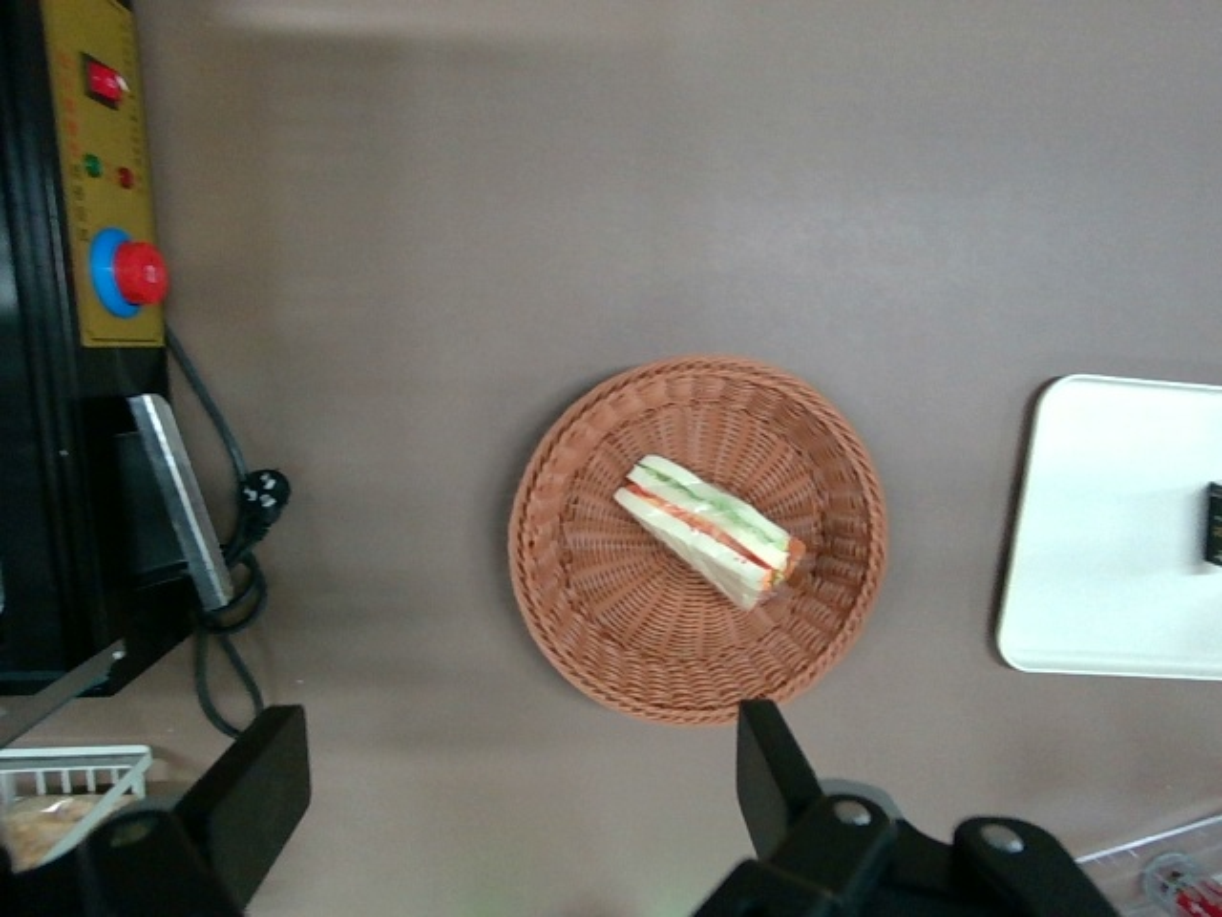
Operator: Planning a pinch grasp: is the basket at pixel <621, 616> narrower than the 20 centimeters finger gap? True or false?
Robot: false
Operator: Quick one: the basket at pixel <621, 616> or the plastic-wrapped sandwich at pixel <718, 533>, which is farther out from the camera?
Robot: the basket
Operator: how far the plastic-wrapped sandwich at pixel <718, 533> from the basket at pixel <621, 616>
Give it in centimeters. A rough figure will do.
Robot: 14 centimeters
